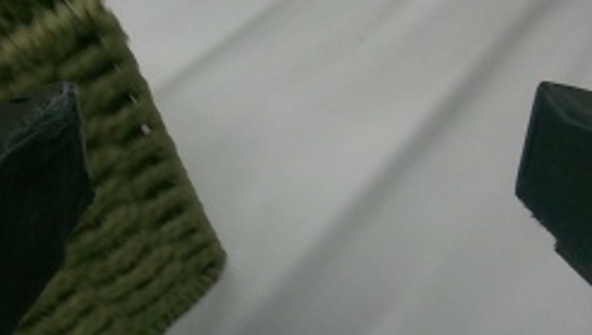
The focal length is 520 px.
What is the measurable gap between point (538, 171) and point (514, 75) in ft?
0.599

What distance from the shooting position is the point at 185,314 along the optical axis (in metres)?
0.193

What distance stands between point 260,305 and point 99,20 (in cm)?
11.5

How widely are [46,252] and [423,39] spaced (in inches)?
9.93

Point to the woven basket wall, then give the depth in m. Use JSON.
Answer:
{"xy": [121, 238], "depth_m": 0.158}

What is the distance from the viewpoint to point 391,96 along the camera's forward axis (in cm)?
26.1

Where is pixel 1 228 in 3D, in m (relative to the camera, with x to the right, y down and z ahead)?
(-0.040, 0.008, 0.070)

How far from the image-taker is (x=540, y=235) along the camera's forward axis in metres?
0.193

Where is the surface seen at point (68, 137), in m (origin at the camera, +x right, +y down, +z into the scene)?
(-0.039, -0.005, 0.086)

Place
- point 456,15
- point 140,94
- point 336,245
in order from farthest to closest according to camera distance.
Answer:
point 456,15
point 336,245
point 140,94

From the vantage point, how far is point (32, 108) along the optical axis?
0.082 meters

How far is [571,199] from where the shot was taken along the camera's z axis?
0.280 ft

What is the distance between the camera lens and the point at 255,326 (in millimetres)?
185

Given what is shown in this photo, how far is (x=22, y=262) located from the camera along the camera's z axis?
74 millimetres

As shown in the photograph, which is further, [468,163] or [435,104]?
[435,104]

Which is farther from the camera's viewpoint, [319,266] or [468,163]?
[468,163]

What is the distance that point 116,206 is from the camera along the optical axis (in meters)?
0.153

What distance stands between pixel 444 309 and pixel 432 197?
1.93 inches
